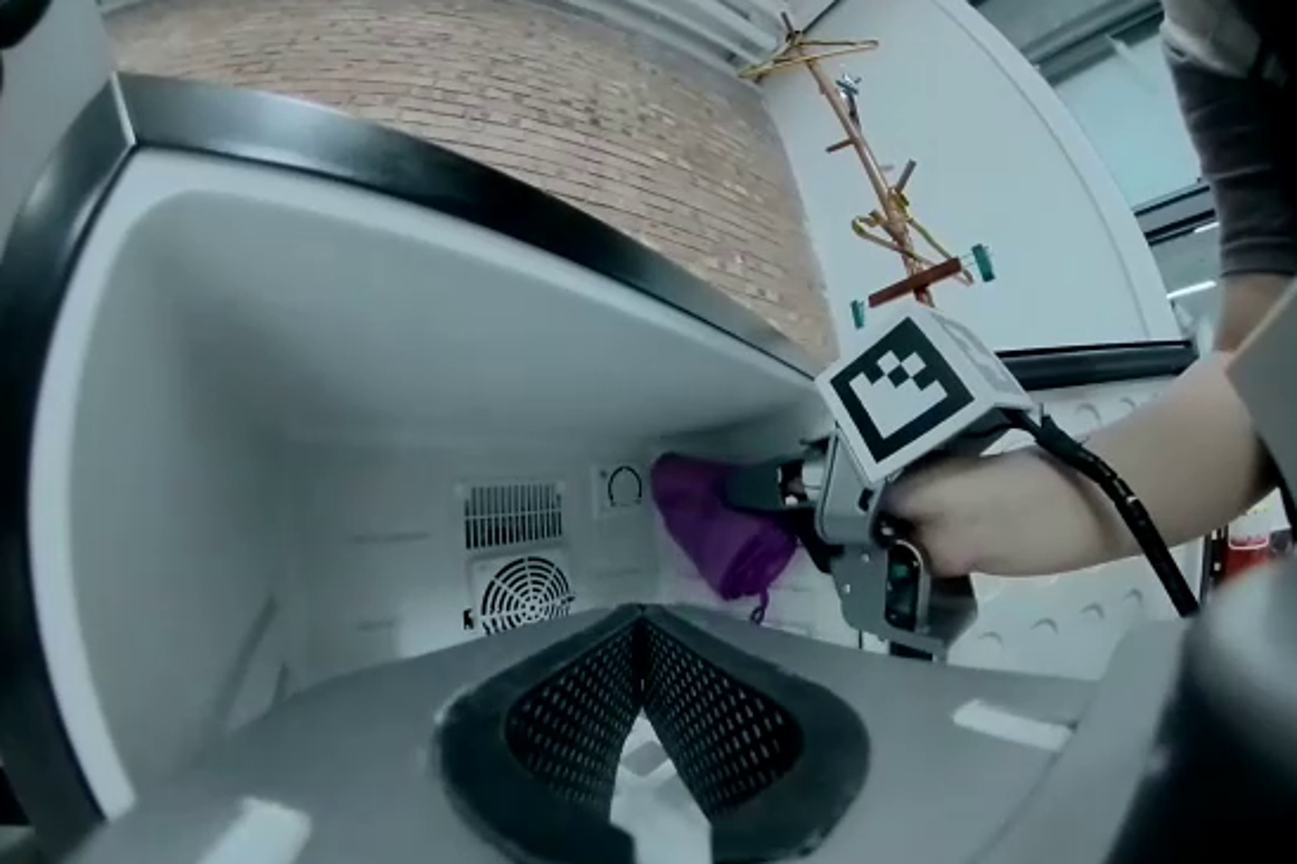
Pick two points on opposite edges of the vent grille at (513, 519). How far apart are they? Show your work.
Real span ≈ 5.0 cm
Endpoints: (513, 484), (513, 543)
Span in the image = 543 − 484 = 59 px
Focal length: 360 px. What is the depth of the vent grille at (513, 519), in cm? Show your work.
Distance from the camera = focal length × real span ÷ span in the image = 360 × 5.0 ÷ 59 = 30.5 cm
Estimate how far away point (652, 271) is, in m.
0.114
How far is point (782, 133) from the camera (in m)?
1.486
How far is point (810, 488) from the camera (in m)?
0.189
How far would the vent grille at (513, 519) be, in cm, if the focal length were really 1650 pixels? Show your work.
Distance from the camera = focal length × real span ÷ span in the image = 1650 × 5.0 ÷ 59 = 139.8 cm
